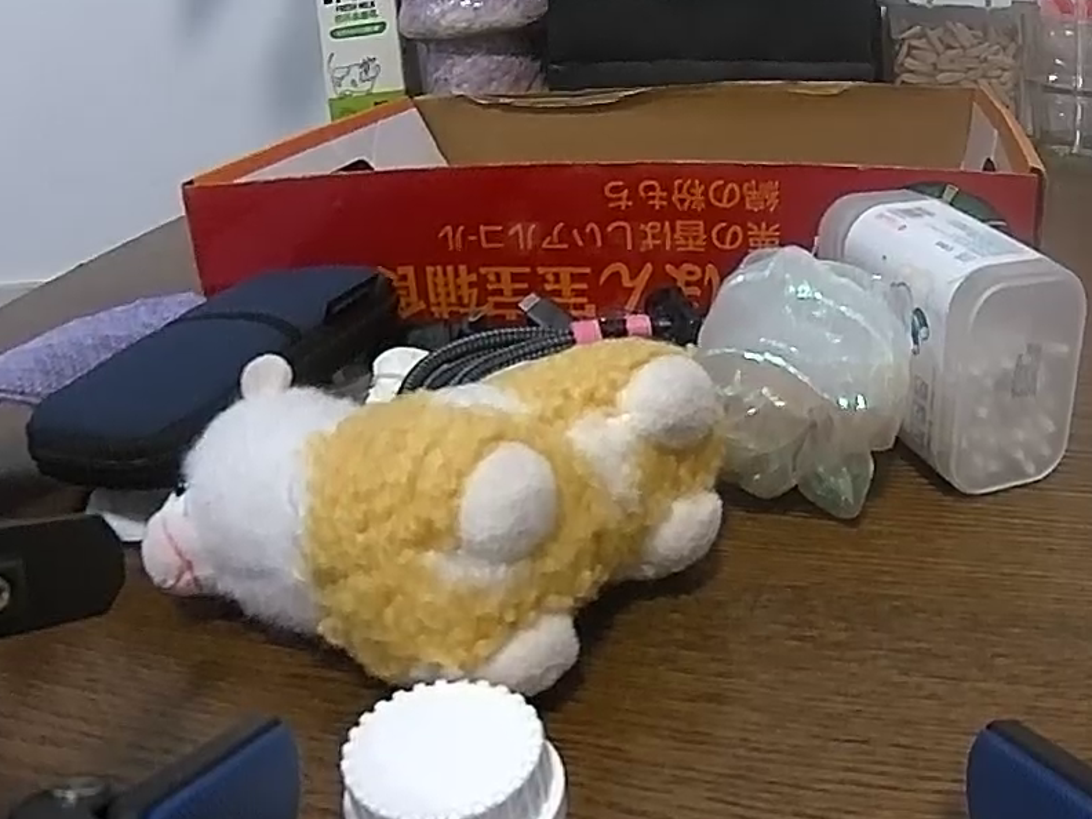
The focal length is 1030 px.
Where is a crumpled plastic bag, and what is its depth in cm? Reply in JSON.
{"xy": [801, 371], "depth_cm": 24.2}
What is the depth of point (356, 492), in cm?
19.0
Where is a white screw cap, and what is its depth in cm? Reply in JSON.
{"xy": [455, 785], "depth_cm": 16.6}
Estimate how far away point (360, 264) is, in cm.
38.3
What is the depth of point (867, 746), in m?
0.20
